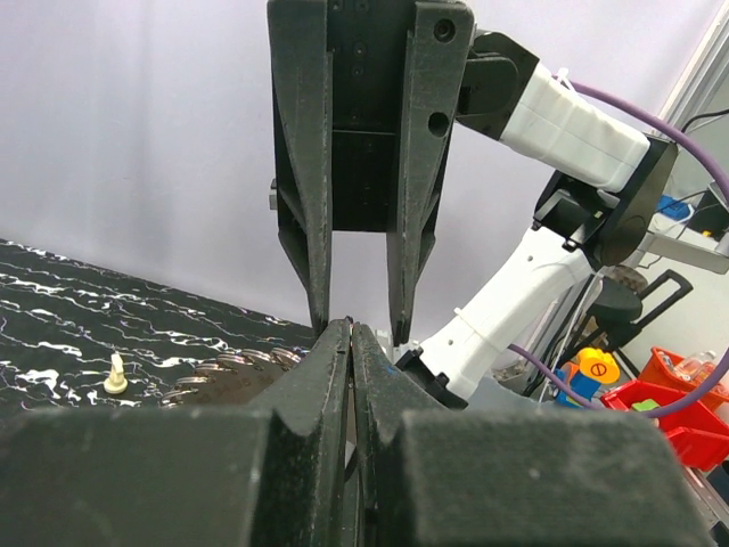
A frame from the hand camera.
### What's the depth to pixel (240,184)? (in mm) Leave out the unit.
685

### Estimate, in the real 3D scene, the distance from pixel (227,464) to pixel (701,312). (in mm) Leave out the unit.
2985

### Pixel (377,391) and pixel (419,87): which of them is farther from the lens?
pixel (419,87)

